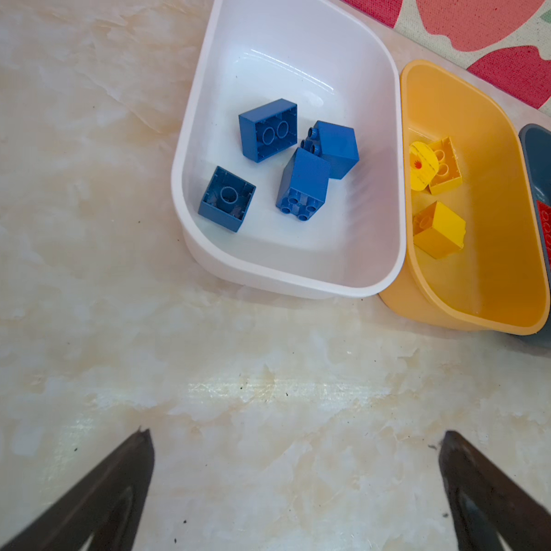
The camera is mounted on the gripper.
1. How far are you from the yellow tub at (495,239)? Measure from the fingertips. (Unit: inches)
13.1 inches
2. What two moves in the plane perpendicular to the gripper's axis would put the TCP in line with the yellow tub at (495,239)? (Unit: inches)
8.6 inches right / 1.4 inches down
